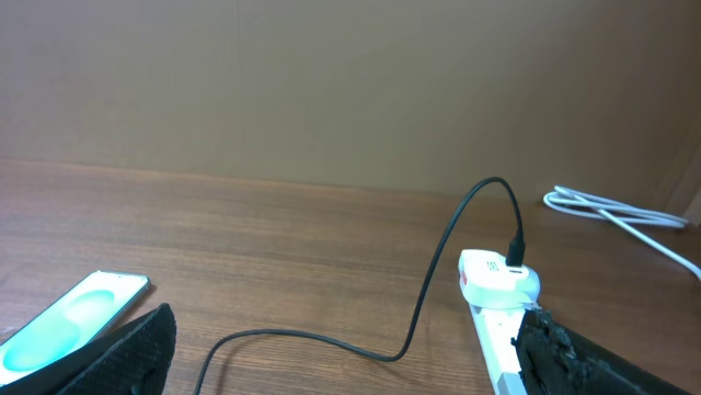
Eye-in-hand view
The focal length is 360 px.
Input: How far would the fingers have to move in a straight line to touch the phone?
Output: About 346 mm
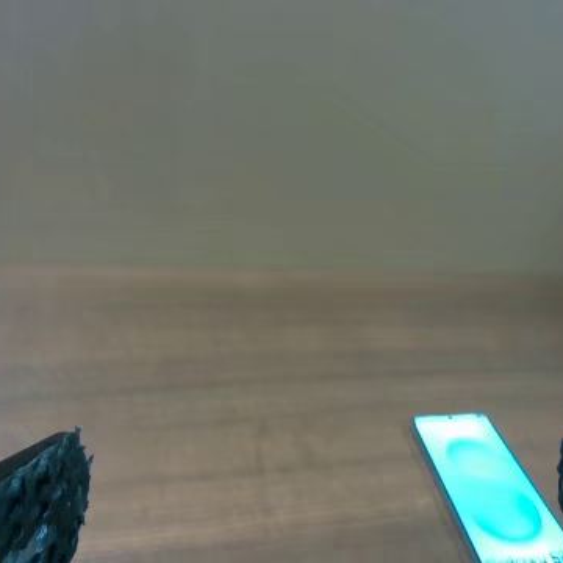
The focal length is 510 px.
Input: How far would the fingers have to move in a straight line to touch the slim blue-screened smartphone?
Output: About 298 mm
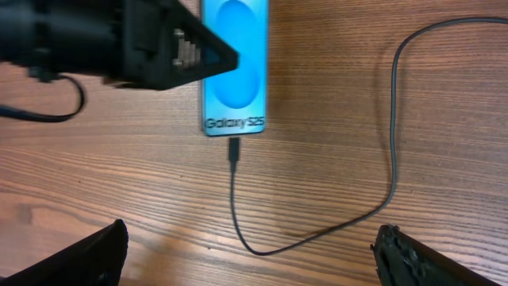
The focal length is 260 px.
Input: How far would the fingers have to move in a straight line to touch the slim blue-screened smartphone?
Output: About 198 mm
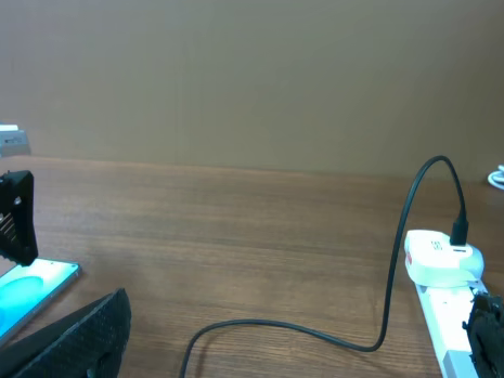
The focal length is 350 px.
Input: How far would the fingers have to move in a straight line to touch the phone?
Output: About 364 mm
